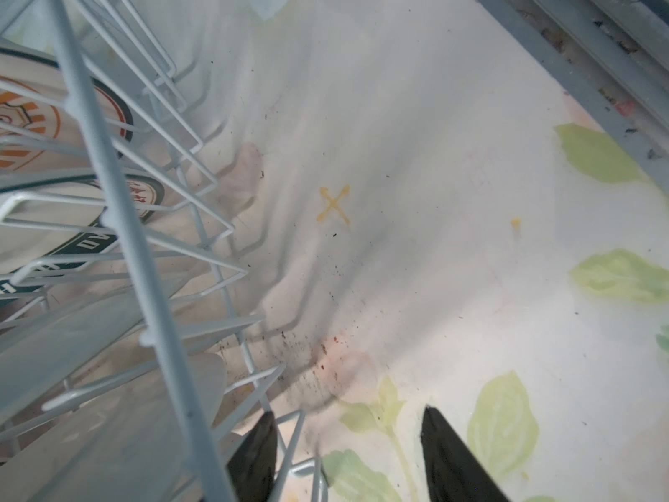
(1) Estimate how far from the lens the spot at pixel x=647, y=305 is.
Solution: 12.0 cm
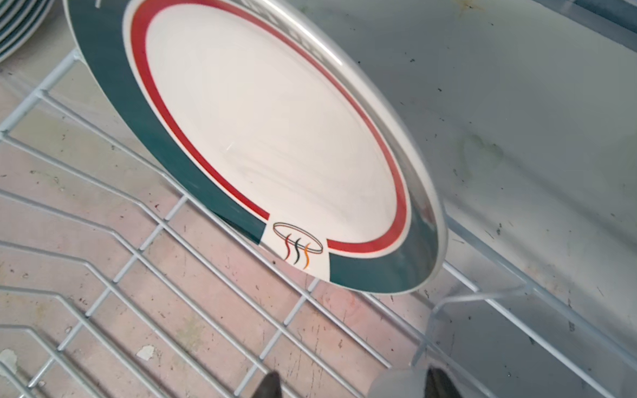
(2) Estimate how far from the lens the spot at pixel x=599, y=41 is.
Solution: 30.0 cm
